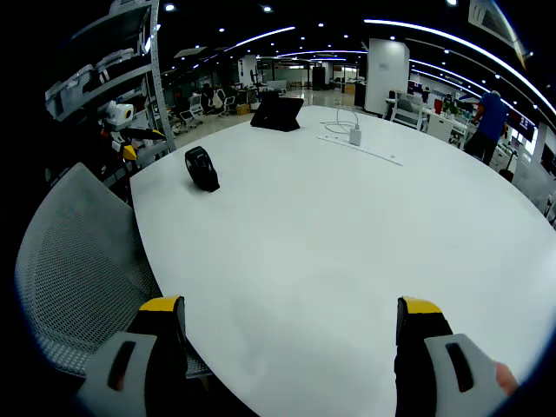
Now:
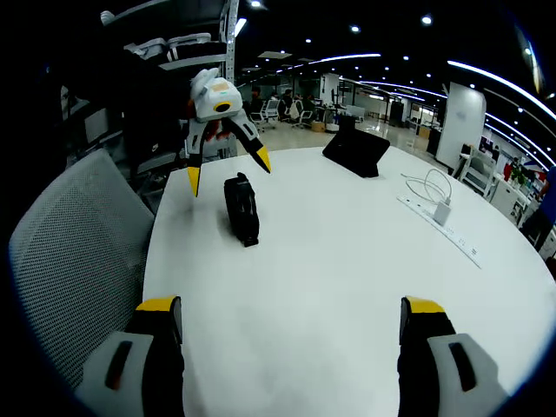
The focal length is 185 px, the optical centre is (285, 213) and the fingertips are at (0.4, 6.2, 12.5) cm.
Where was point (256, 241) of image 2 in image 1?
[218, 186]
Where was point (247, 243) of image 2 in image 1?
[211, 190]
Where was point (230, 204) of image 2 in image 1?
[193, 167]
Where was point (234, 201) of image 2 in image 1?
[194, 165]
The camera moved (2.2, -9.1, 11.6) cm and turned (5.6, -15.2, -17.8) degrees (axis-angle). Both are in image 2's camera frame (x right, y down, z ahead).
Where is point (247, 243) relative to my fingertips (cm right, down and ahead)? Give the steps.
Same point in image 1: (211, 190)
Lens distortion: too large to triangulate
Estimated depth: about 28.7 cm
Right of the camera: about -6.1 cm
Down from the camera: about 4.8 cm
Offset = (right, down, depth) - fingertips = (-6.1, 4.8, 28.7) - (0.4, 6.2, 12.5) = (-6.5, -1.4, 16.2) cm
Between the fingers? no
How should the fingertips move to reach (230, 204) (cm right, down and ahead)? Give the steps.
Same point in image 1: (193, 167)
Lens distortion: too large to triangulate
Estimated depth: about 28.3 cm
Right of the camera: about -8.6 cm
Down from the camera: about -1.4 cm
Offset = (right, down, depth) - fingertips = (-8.6, -1.4, 28.3) - (0.4, 6.2, 12.5) = (-9.0, -7.6, 15.8) cm
Between the fingers? no
